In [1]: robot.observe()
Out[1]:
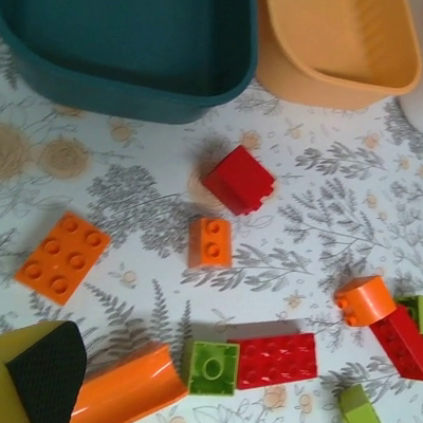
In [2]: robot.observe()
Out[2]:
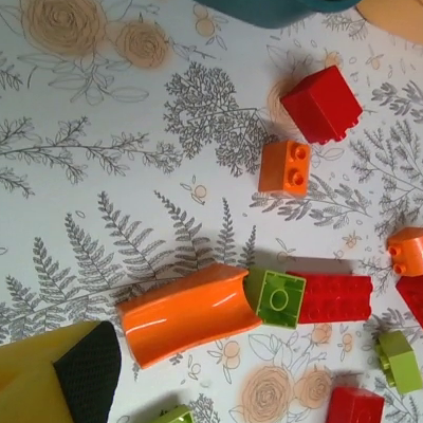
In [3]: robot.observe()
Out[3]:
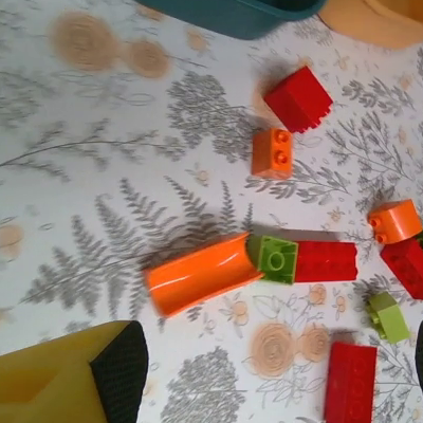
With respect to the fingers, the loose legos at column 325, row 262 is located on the right.
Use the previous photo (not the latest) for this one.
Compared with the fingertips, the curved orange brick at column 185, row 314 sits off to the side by 49 millimeters to the left.
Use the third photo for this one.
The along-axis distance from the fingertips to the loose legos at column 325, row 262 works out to 197 millimeters.
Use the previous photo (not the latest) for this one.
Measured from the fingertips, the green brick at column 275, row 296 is 167 millimeters away.
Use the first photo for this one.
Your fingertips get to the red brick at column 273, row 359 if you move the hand 2 millimeters to the left, 160 millimeters down and 136 millimeters forward.
